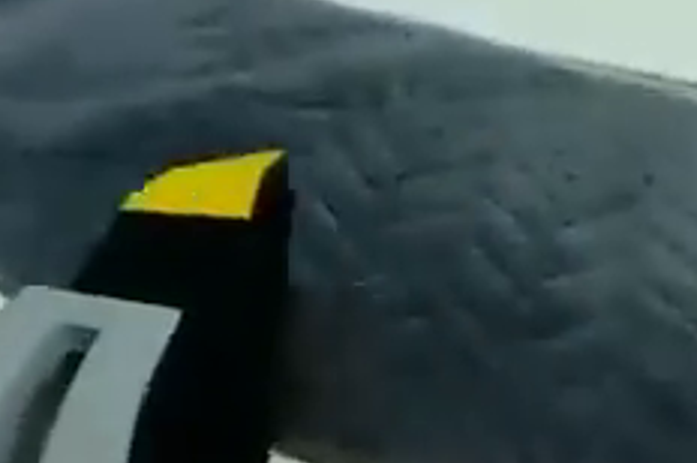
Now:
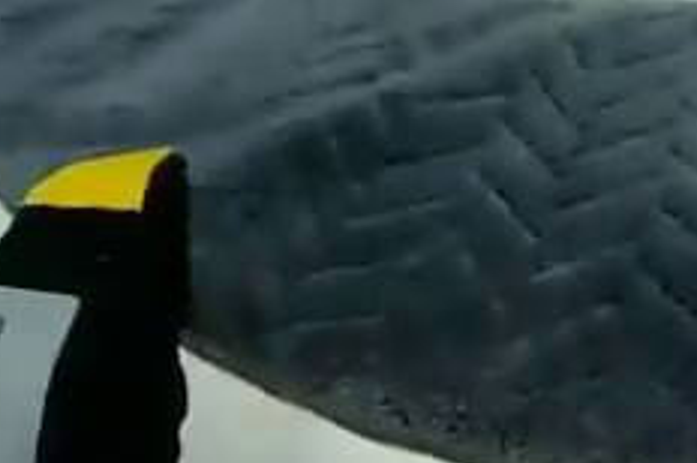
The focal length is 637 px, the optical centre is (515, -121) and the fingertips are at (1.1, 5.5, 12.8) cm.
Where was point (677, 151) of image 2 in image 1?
[490, 190]
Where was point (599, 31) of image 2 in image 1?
[435, 63]
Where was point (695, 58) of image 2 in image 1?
[519, 105]
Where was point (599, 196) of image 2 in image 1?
[419, 221]
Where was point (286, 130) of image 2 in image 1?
[126, 110]
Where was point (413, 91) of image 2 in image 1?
[253, 91]
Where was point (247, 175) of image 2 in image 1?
[81, 148]
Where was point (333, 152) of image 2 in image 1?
[169, 139]
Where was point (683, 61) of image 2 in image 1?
[507, 106]
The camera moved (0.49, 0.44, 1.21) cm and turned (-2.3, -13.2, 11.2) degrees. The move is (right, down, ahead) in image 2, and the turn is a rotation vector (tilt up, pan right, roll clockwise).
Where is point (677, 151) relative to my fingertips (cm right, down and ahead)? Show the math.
Match in image 1: (490, 190)
Lens distortion: too large to triangulate
Depth by eye ≈ 15.1 cm
Right of the camera ≈ 4.2 cm
Down from the camera ≈ 7.1 cm
From the fingertips = (right, down, depth) - fingertips = (4.2, 7.1, 15.1) - (1.1, 5.5, 12.8) = (3.1, 1.6, 2.3) cm
Between the fingers? no
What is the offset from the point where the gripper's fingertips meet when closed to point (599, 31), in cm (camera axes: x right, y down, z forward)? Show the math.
Match in image 1: (435, 63)
Lens distortion: too large to triangulate
Depth by eye ≈ 20.3 cm
Right of the camera ≈ 2.7 cm
Down from the camera ≈ 5.0 cm
From the fingertips = (right, down, depth) - fingertips = (2.7, 5.0, 20.3) - (1.1, 5.5, 12.8) = (1.6, -0.5, 7.5) cm
Between the fingers? no
